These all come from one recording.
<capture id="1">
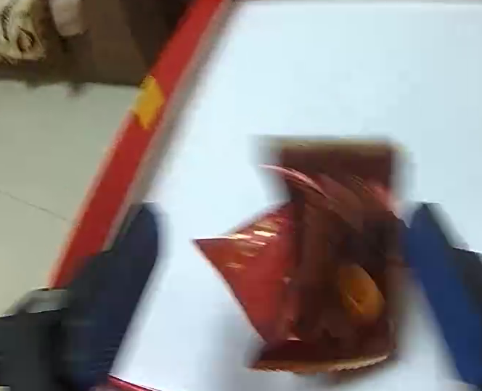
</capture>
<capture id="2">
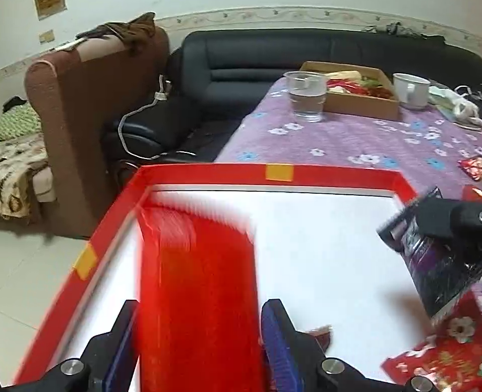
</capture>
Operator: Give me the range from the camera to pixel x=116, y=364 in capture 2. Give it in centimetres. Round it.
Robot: 7
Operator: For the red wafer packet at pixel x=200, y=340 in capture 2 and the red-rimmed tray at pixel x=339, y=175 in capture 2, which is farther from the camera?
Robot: red-rimmed tray
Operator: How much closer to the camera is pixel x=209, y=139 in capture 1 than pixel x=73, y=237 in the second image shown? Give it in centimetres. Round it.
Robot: 121
